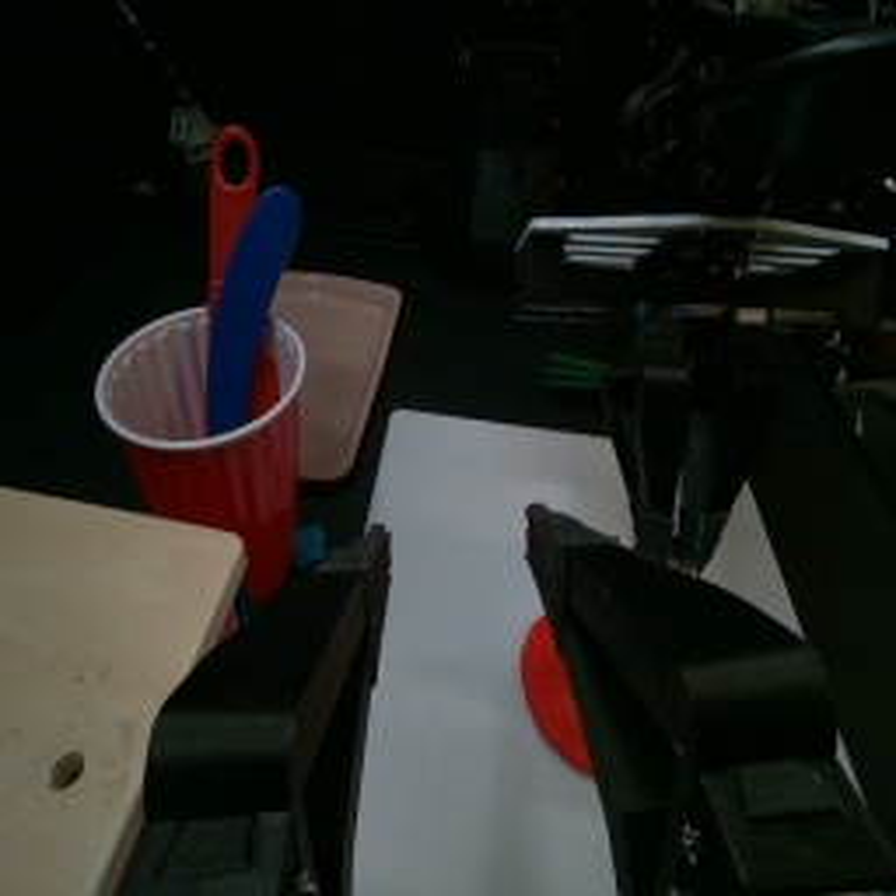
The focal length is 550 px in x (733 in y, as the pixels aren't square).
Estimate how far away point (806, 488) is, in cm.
40.1
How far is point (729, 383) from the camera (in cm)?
22.2
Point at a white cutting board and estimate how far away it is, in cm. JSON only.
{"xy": [463, 792], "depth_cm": 25.7}
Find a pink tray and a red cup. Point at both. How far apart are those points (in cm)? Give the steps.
Pink tray: pixel (348, 323), depth ≈ 49.2 cm
Red cup: pixel (152, 390), depth ≈ 28.5 cm
Gap in the image plane ≈ 9.0 cm
Depth gap = 49.2 - 28.5 = 20.7 cm
Straight-line distance = sqrt(gap in the image plane^2 + depth gap^2) = sqrt(9.0^2 + 20.7^2) = 22.6 cm
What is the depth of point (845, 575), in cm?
35.3
